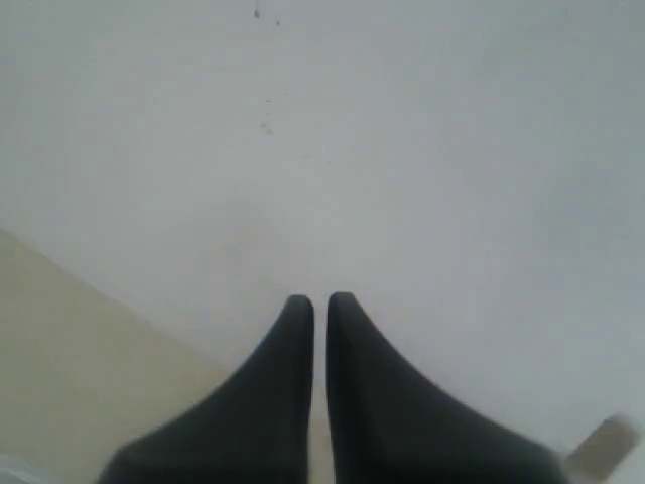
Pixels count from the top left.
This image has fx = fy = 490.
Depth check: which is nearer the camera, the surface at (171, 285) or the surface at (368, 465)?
the surface at (368, 465)
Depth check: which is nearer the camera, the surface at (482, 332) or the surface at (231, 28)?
the surface at (231, 28)
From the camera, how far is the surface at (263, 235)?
25.4 inches
